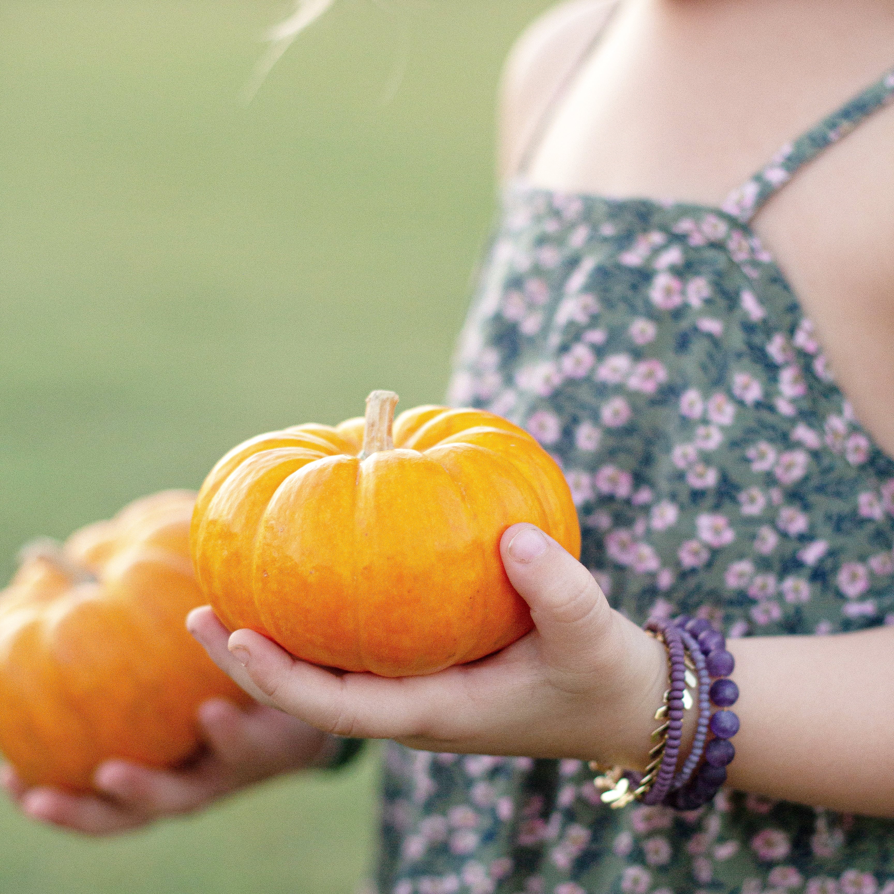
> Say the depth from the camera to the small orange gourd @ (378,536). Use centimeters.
Approximately 29.7 cm.
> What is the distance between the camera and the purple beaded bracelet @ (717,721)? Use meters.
Approximately 0.313 m.
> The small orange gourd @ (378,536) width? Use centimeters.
Approximately 7.9 cm.
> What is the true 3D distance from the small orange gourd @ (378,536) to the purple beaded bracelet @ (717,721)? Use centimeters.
Approximately 8.4 cm.
